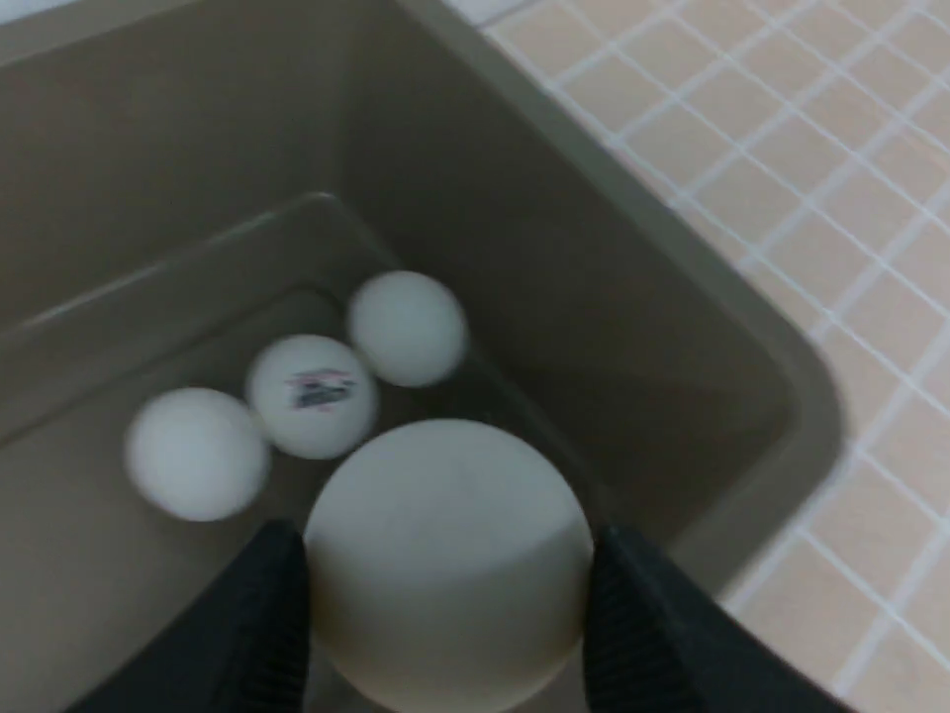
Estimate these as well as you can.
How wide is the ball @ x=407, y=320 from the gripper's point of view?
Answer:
4 centimeters
